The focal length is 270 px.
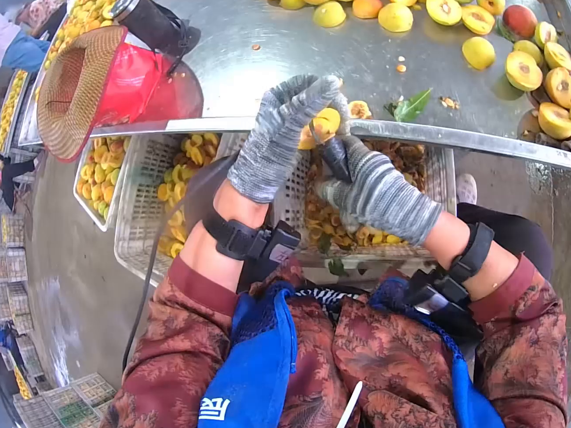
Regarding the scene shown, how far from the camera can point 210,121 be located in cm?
41.4

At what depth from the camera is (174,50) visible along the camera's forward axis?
1.655ft

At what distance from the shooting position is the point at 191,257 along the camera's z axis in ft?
0.835

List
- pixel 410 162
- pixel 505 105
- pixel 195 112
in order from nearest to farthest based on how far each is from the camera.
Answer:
1. pixel 505 105
2. pixel 195 112
3. pixel 410 162

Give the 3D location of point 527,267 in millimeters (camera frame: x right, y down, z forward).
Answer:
(242, 61, 188)

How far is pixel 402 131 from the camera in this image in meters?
0.297

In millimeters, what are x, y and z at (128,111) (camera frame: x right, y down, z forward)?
(-362, -219, 503)

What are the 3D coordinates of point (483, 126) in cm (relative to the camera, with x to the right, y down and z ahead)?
(27.9, -12.4, 29.5)

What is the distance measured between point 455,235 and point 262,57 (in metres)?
0.415

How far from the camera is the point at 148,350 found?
0.621 ft

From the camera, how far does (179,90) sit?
486 millimetres

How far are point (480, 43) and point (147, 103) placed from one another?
2.158 ft

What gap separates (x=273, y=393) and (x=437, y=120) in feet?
1.242

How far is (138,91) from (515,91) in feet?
2.286

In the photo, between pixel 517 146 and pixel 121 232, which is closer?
pixel 517 146

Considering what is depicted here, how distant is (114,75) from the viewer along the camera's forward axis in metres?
0.400

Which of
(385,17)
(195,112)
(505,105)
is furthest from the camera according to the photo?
(195,112)

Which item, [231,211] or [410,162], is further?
[410,162]

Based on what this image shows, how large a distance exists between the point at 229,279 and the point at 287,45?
1.282 ft

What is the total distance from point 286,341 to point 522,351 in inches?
8.68

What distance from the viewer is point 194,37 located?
48.2 centimetres

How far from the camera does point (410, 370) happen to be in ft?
0.586
